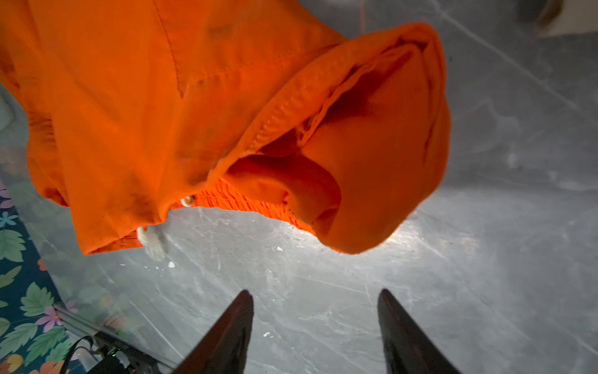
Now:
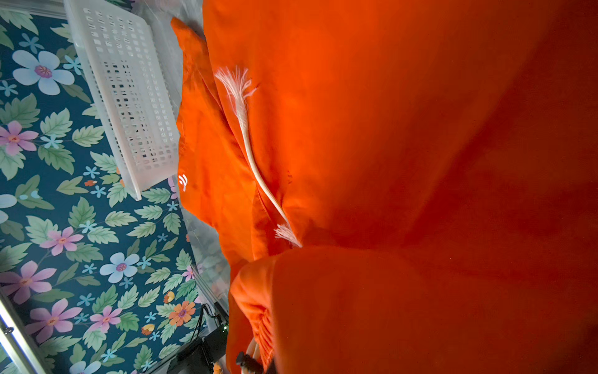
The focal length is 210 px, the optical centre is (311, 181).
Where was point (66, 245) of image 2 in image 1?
out of view
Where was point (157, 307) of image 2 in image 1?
out of view
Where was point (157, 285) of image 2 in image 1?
out of view
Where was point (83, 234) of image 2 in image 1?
out of view
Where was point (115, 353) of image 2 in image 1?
out of view
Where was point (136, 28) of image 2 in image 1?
out of view
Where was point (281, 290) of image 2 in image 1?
moved
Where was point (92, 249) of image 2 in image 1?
out of view
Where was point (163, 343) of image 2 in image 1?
out of view
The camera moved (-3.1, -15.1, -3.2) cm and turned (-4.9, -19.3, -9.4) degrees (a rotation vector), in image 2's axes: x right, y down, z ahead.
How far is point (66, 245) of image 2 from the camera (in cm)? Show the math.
Match in image 1: out of view, so can't triangulate
Depth ≈ 55.4 cm
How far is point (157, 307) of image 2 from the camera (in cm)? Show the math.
Match in image 1: out of view, so can't triangulate
Depth ≈ 73.1 cm
